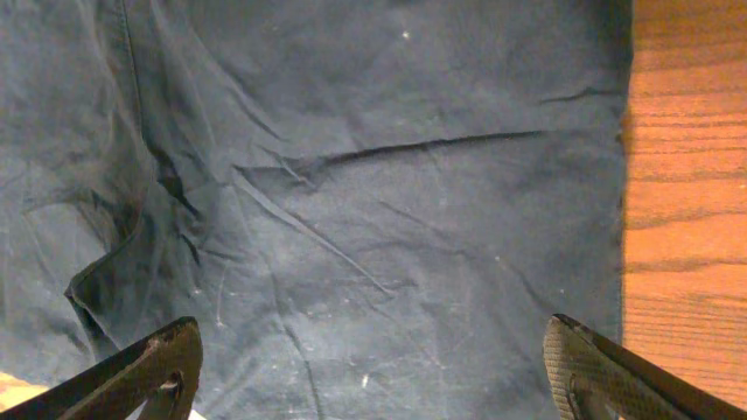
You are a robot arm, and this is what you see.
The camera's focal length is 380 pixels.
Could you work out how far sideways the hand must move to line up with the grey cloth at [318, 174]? Left by 3.2 cm
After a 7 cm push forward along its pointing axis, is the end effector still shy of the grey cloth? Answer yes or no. Yes
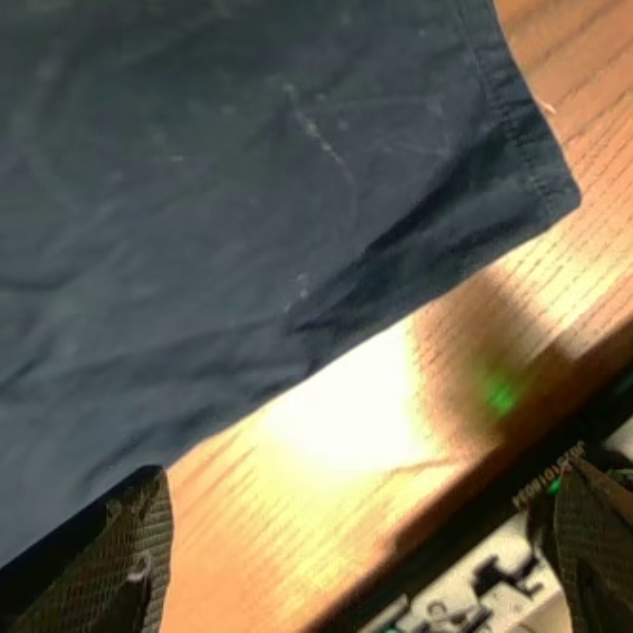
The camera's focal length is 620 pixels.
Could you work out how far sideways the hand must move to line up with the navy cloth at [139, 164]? Left by 7.6 cm
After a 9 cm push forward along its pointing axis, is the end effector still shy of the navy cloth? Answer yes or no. Yes
